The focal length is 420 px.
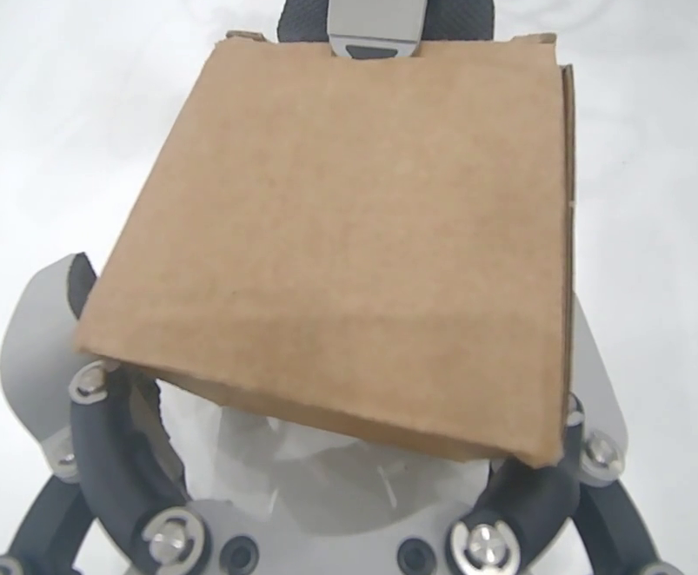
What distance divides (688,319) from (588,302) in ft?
0.110

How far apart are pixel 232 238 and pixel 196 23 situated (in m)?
0.214

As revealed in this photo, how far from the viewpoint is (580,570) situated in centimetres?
11.8

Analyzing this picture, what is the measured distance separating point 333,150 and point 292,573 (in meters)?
0.071

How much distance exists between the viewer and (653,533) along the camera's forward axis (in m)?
0.120

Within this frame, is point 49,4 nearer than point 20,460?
No

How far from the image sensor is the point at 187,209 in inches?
3.19

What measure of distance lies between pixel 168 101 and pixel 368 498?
200mm

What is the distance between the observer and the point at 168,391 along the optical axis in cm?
14.6

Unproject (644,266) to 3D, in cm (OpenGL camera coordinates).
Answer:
(10.7, 0.8, -15.1)

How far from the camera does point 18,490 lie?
136mm

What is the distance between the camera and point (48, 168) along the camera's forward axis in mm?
191

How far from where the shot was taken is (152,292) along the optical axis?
76 mm

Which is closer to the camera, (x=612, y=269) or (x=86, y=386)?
(x=86, y=386)

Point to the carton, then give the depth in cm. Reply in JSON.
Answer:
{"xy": [358, 216], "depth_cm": 7.7}

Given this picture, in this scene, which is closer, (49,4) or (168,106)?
(168,106)

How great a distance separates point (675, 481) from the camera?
0.124 metres

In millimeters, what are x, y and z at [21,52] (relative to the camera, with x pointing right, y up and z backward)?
(-200, 143, -229)
